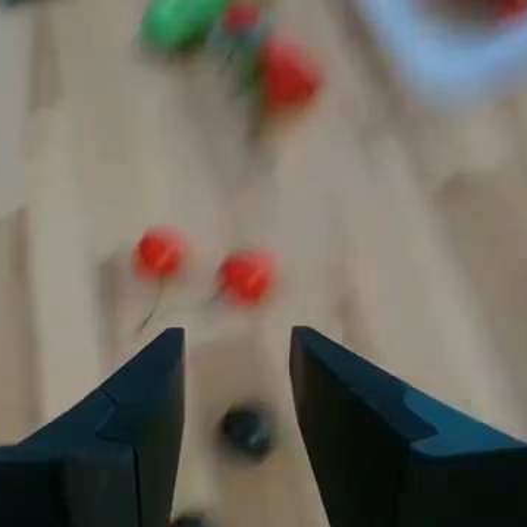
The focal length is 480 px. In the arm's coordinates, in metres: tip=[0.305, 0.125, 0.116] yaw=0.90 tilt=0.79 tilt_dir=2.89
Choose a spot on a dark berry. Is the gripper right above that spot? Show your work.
Dark berry: pixel (244, 430)
Spot straight below the gripper: (321, 391)
Error right in the picture ≈ -0.031 m
Error up in the picture ≈ -0.017 m
Picture right, in the arm's axes = (cos(yaw), sin(yaw)) = (cos(0.90), sin(0.90)) = (0.622, 0.783)
Picture up, in the arm's axes = (-sin(yaw), cos(yaw)) = (-0.783, 0.622)
Move = error right · picture right + error up · picture up = -0.031 · (0.622, 0.783) + (-0.017) · (-0.783, 0.622) = (-0.006, -0.035) m
Target = tip + move = (0.305, 0.125) + (-0.006, -0.035) = (0.299, 0.090) m
Distance to move = √((-0.006)² + (-0.035)²) = 0.036 m
Lined up (within 0.02 m)? 0.036 ≥ 0.02, so no
